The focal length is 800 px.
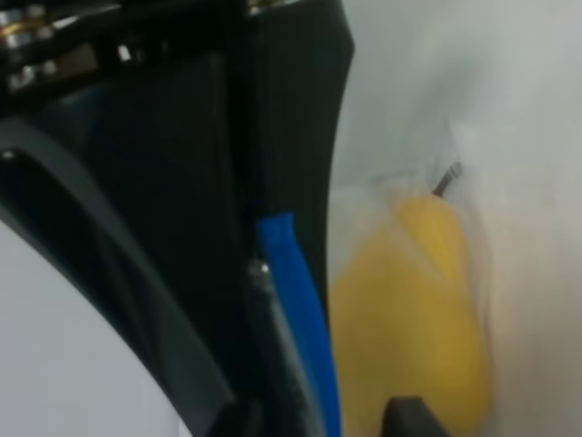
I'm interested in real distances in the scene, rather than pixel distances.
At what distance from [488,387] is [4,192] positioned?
0.516ft

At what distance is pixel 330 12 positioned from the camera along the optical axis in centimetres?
12.1

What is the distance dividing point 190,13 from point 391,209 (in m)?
0.147

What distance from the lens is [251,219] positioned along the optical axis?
0.120 m

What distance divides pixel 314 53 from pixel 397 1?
0.503 feet

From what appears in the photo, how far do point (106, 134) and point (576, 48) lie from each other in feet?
0.485

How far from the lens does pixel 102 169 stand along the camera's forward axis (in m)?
0.102

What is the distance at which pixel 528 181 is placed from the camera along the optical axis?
0.724 ft

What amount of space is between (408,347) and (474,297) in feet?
0.083

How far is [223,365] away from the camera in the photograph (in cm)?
12.2

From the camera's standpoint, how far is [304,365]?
5.10 inches

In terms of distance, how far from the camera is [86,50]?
0.354 feet

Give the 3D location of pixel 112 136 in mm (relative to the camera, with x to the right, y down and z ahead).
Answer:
(-22, -10, 101)

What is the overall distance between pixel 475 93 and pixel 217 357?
14.4 centimetres

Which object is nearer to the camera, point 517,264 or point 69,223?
point 69,223

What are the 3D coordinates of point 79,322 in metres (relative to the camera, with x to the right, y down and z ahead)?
(-0.126, 0.062, 0.479)

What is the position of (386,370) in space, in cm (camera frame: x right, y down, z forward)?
(2.8, 4.4, 23.2)

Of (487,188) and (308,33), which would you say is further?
(487,188)

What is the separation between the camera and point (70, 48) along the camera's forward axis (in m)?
0.106

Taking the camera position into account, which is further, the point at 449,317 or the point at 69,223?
the point at 449,317

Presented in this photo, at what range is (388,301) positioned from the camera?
9.22 inches
